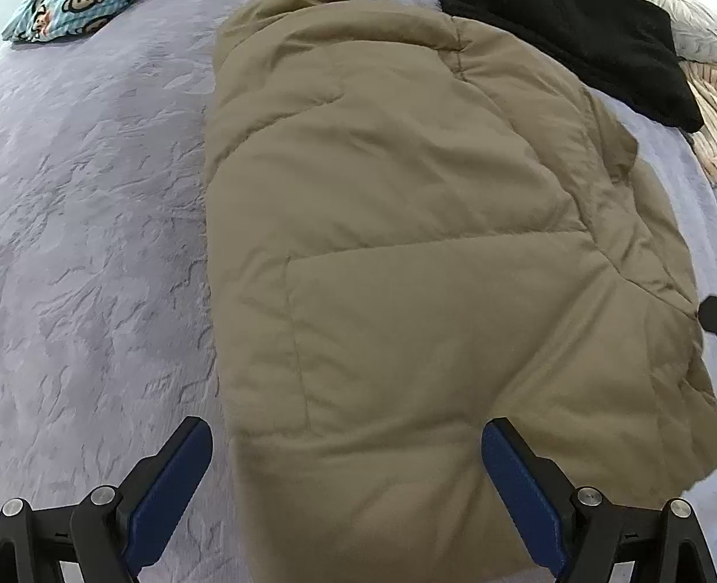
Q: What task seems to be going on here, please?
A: Possibly folding or handling clothes
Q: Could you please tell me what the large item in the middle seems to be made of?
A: It seems to be made of smooth, padded fabric with stitched seams.
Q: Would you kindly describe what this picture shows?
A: A tan padded garment lies on a pale lavender-grey textured cover, with gripper fingers with dark blue pads at the bottom and a black cloth, some cream material and a blue patterned fabric item near the top.
Q: Ranking the lavender bed located at [51, 273] and the surface at [508, 358] by distance from the camera, which comes out farther?
A: the lavender bed located at [51, 273]
